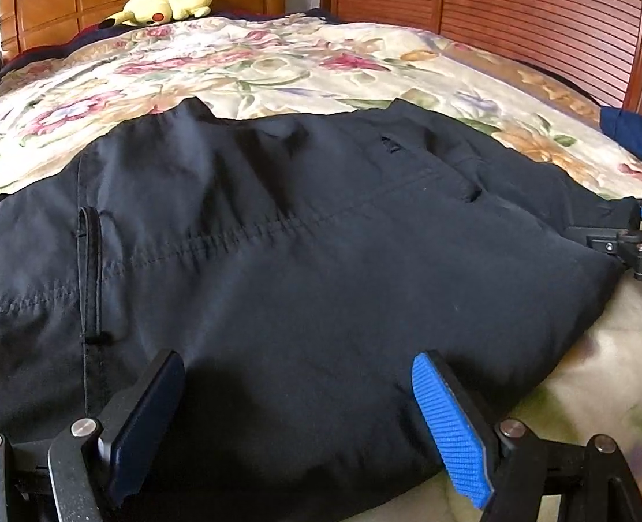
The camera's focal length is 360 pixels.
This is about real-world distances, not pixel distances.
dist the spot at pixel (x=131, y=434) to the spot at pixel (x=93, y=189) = 17 cm
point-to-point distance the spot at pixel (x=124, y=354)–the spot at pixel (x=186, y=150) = 14 cm
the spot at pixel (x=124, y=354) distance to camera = 11 cm
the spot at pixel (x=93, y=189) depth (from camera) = 18 cm
